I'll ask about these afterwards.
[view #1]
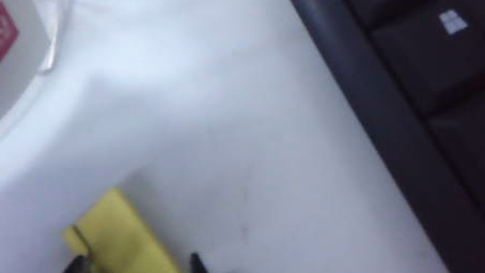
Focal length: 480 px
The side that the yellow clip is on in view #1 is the left.
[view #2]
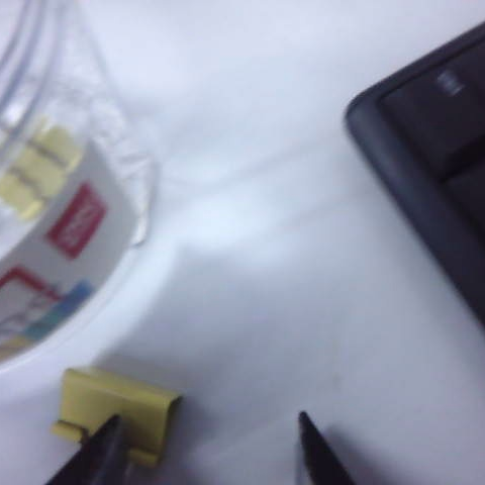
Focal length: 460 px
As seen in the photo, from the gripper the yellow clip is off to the left.
